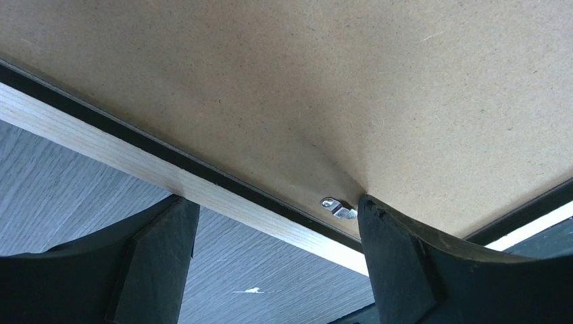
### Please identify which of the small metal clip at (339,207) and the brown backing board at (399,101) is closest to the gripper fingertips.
small metal clip

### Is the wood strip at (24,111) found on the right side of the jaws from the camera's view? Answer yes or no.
no

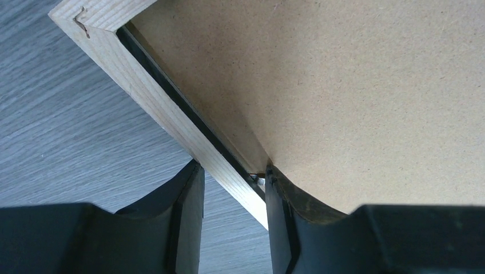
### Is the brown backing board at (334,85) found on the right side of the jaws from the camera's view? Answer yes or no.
yes

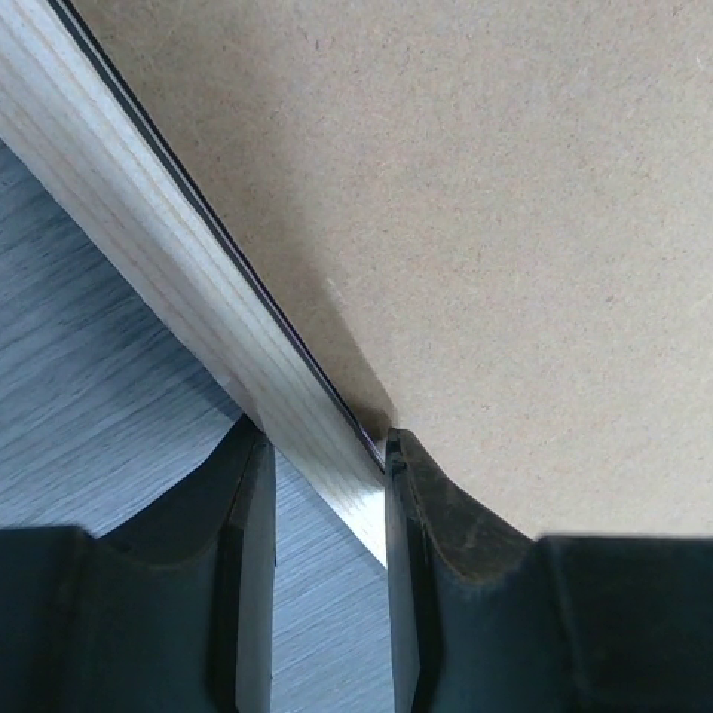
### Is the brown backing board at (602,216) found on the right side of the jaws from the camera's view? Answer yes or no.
yes

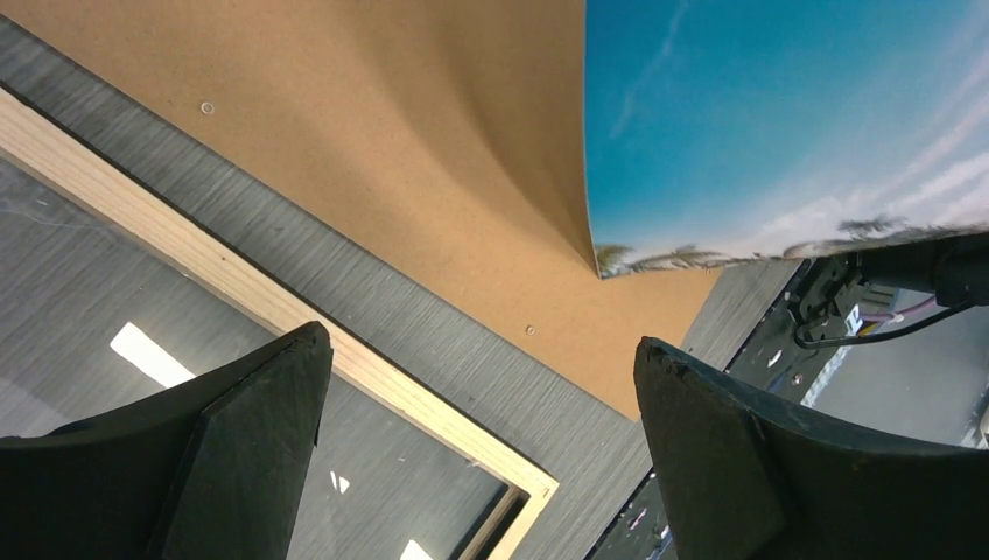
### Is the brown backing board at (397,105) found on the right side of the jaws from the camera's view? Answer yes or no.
no

